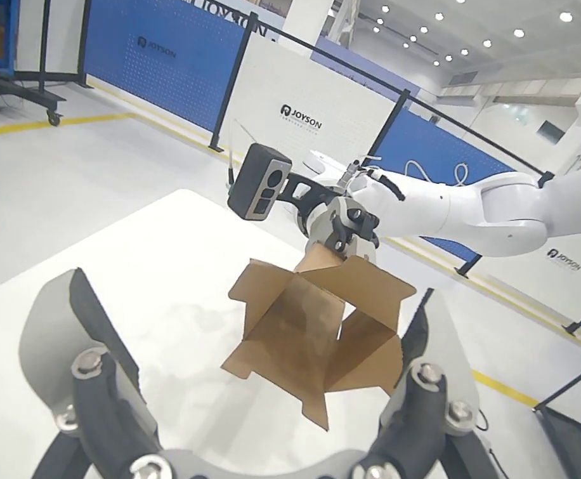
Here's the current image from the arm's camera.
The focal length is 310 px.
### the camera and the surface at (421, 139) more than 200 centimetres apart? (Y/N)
Y

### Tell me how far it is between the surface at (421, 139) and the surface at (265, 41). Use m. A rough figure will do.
1.59 metres

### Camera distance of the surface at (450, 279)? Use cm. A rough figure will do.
299 centimetres

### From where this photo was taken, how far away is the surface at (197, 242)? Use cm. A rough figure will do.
55 centimetres

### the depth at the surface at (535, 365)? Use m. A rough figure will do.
2.24 metres

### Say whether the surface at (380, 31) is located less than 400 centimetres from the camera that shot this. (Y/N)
N

